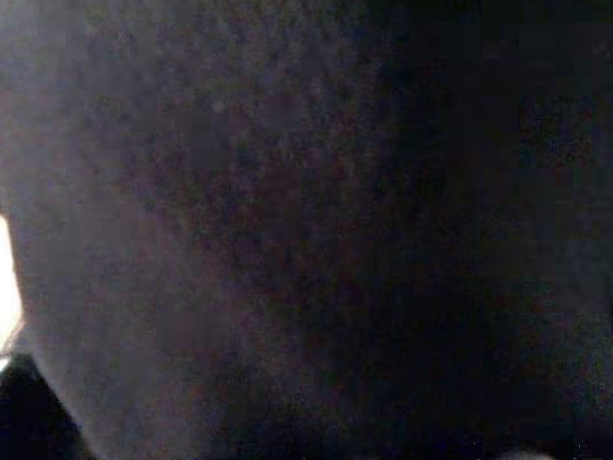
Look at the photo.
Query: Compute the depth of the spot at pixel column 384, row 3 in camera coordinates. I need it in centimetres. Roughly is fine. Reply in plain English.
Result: As far as I can tell, the spot at pixel column 384, row 3 is 6 centimeters from the camera.
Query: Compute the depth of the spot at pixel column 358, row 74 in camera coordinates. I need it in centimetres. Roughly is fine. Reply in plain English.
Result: The z-distance from the camera to the spot at pixel column 358, row 74 is 7 centimeters.
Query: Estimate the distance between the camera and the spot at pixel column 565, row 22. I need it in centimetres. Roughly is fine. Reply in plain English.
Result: The scene depth at the spot at pixel column 565, row 22 is 6 centimeters.
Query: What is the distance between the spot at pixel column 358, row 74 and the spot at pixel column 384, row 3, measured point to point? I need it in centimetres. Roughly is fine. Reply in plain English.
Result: The spot at pixel column 358, row 74 and the spot at pixel column 384, row 3 sit about 1 centimeter from each other.
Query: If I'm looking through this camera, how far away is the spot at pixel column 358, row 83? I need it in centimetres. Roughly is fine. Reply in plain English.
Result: Along the camera's viewing axis, the spot at pixel column 358, row 83 is 7 centimeters out.
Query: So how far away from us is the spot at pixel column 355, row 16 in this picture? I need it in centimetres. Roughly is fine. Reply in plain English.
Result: Seen from the camera, the spot at pixel column 355, row 16 lies at a depth of 6 centimeters.
